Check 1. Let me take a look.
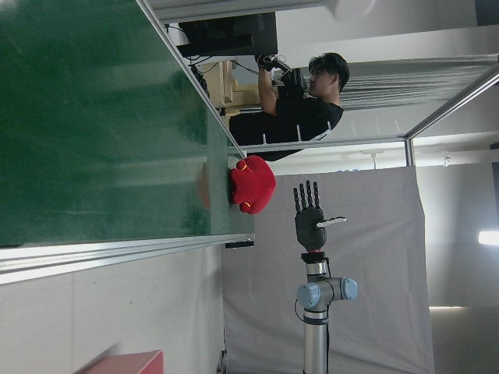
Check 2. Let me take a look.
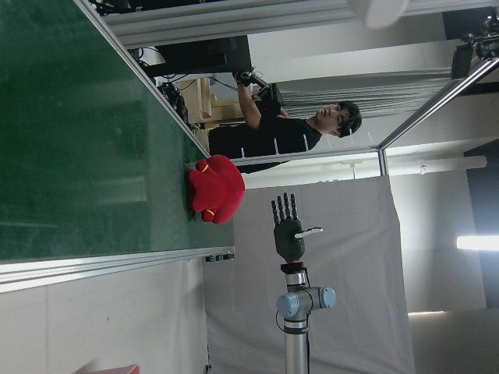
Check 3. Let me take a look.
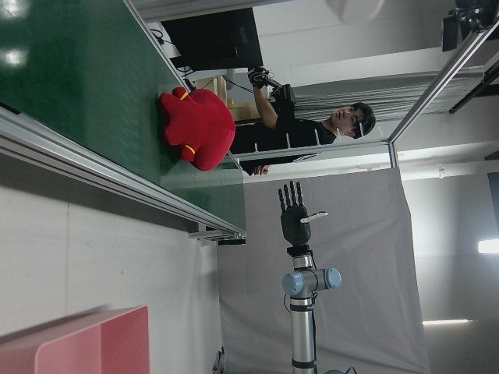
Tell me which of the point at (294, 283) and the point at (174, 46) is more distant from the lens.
The point at (174, 46)
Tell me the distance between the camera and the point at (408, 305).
Roughly 64.7 inches
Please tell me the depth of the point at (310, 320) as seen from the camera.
Roughly 48.4 inches
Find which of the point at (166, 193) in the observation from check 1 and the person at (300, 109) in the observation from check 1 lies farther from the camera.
The person at (300, 109) in the observation from check 1
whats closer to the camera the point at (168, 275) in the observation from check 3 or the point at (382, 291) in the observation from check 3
The point at (168, 275) in the observation from check 3
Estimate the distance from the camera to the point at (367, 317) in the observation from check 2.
Roughly 64.7 inches
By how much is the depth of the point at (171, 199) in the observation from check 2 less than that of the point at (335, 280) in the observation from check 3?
25.3 inches
